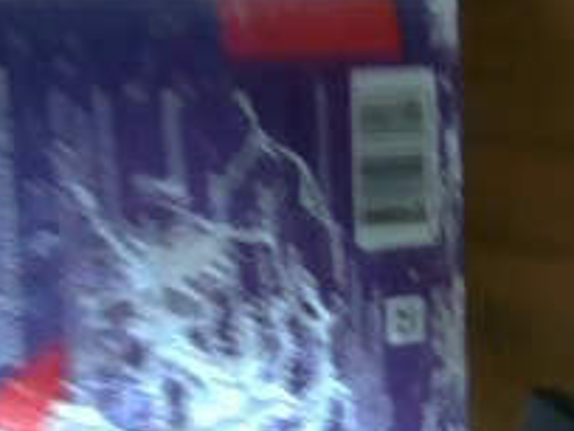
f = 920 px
depth at the surface at x=265, y=384:
16.9 cm
est. distance the surface at x=265, y=384 to the surface at x=212, y=176:
3.9 cm
camera-to-surface at x=212, y=176 distance:
16.0 cm
closer to camera (the surface at x=336, y=314 vs the surface at x=108, y=69):
the surface at x=108, y=69
depth of the surface at x=83, y=12:
14.9 cm
depth reading for the surface at x=77, y=195:
14.7 cm
